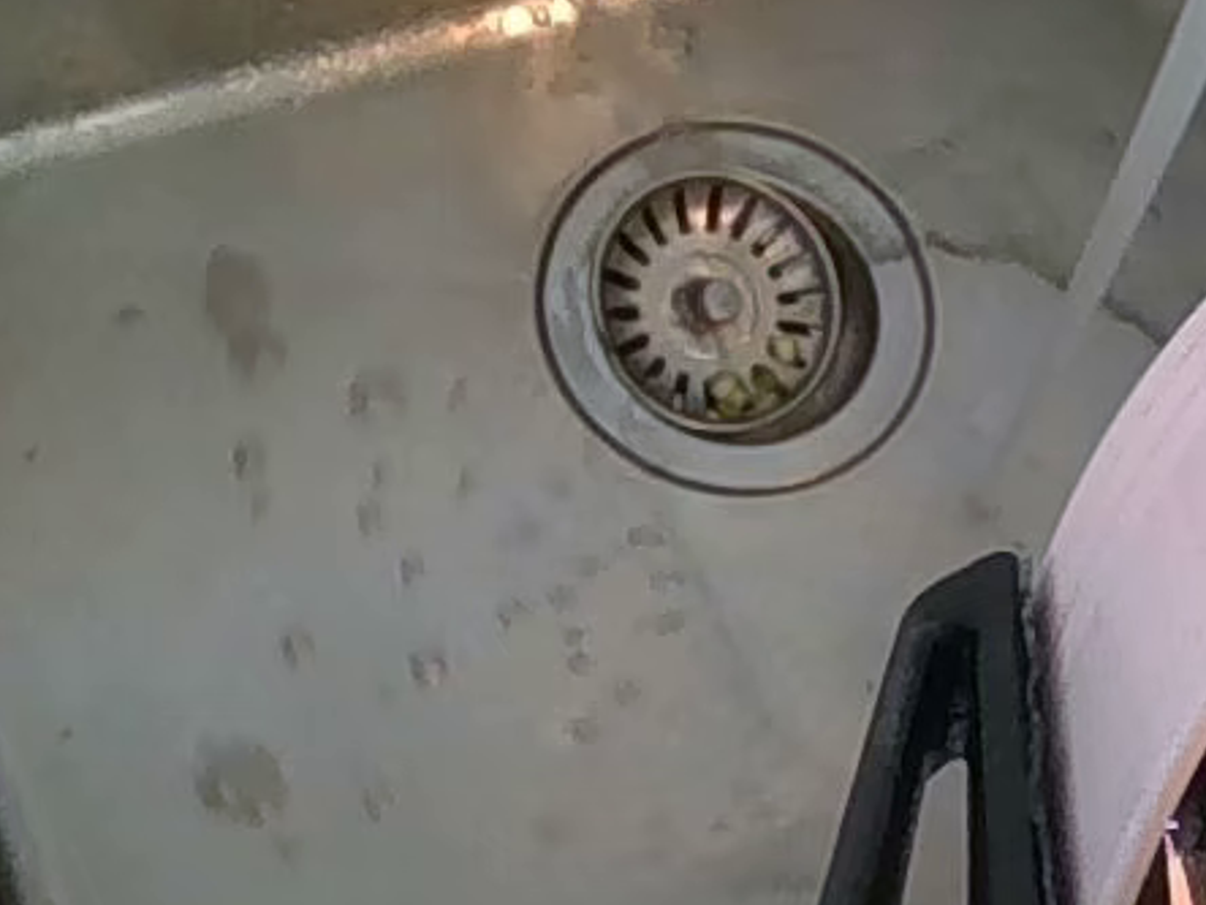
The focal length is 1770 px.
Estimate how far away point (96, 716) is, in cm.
46.6
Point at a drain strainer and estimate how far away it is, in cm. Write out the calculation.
Location: (732, 289)
Opposite edges: (541, 308), (927, 308)
Apparent span = 927 - 541 = 386 px
Real span ≈ 11.3 cm
Distance = focal length · real span / apparent span = 1770 · 11.3 / 386 = 51.8 cm
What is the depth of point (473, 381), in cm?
50.1
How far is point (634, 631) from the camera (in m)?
0.49
